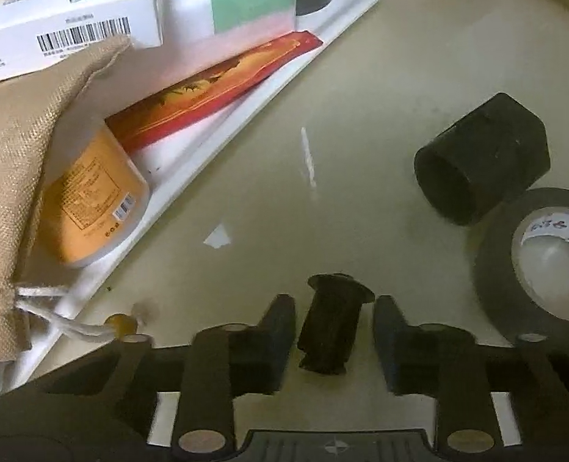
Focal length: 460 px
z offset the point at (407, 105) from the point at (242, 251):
38 millimeters
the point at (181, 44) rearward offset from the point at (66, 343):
33 millimeters
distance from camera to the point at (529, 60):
246 millimeters
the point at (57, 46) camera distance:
160 millimeters
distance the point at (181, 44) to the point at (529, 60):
213 millimeters
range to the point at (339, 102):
235 millimeters
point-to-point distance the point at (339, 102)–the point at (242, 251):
100 millimeters
